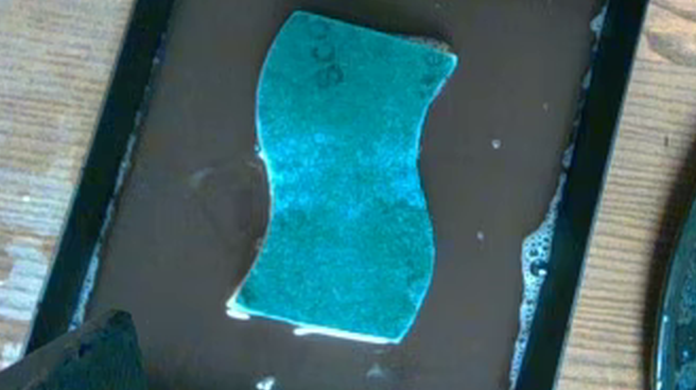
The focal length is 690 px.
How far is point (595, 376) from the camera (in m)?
0.300
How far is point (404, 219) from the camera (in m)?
0.284
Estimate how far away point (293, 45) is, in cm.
28.1
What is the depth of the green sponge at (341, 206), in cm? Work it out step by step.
Real size ≈ 12.4 cm
Endpoints: (325, 331), (365, 28)
Size in pixels = √((365 − 325)² + (331 − 28)²) = 306 px
Distance = focal length × real size ÷ size in pixels = 690 × 12.4 ÷ 306 = 28.0 cm
